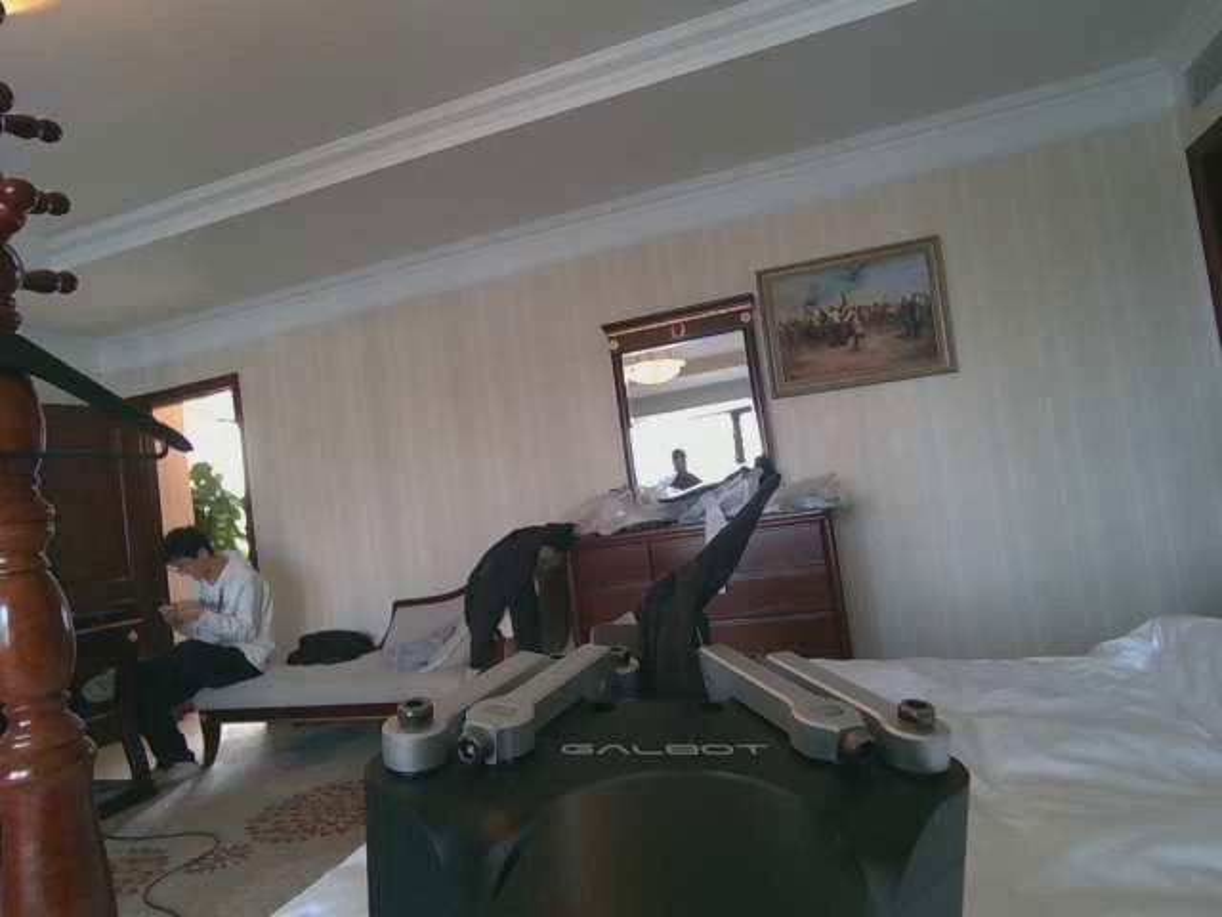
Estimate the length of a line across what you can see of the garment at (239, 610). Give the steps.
Actual size ≈ 37.8 cm
Endpoints: (224, 644), (257, 573)
Size in pixels = √((257 - 224)² + (644 - 573)²) = 78 px
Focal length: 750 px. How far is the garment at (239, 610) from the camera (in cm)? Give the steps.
Distance = focal length × actual size / size in pixels = 750 × 37.8 / 78 = 363.5 cm
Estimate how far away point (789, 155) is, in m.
3.497
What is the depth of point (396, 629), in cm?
404.1
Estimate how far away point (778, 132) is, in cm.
325.7
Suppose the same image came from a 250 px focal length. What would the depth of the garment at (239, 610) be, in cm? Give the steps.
Distance = focal length × actual size / size in pixels = 250 × 37.8 / 78 = 121.2 cm
